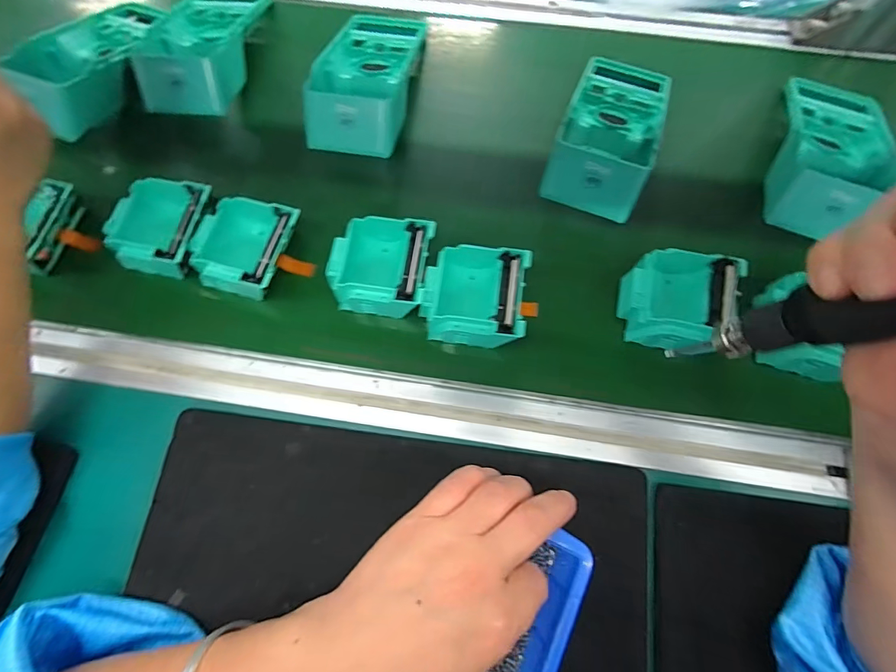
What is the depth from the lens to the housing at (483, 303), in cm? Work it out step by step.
Opposite edges: (422, 298), (522, 298)
Real size across the line of sight ≈ 8.2 cm
Size in pixels = 522 - 422 = 100 px
Focal length ≈ 430 px
Distance from the camera = focal length · real size / size in pixels = 430 · 8.2 / 100 = 35.3 cm
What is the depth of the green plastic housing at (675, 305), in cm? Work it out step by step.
Opposite edges: (616, 299), (710, 298)
Real size across the line of sight ≈ 7.5 cm
Size in pixels = √((710 - 616)² + (299 - 298)²) = 94 px
Distance from the camera = focal length · real size / size in pixels = 430 · 7.5 / 94 = 34.3 cm
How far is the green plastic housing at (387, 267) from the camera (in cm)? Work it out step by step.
Opposite edges: (325, 267), (425, 267)
Real size across the line of sight ≈ 8.3 cm
Size in pixels = 425 - 325 = 100 px
Distance from the camera = focal length · real size / size in pixels = 430 · 8.3 / 100 = 35.7 cm
